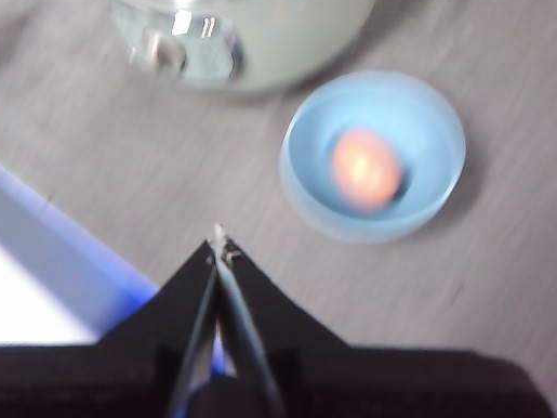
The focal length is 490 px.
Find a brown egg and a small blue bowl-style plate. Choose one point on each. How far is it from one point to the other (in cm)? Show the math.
Brown egg: pixel (366, 166), depth ≈ 36.2 cm
Small blue bowl-style plate: pixel (395, 104), depth ≈ 37.5 cm
Difference across the image ≈ 5.4 cm
Depth difference = 37.5 − 36.2 = 1.3 cm
Straight-line distance = √(difference across the image² + depth difference²) = √(5.4² + 1.3²) = 5.6 cm
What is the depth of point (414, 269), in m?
0.35
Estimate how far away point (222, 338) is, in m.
0.12
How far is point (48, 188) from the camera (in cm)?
45.4
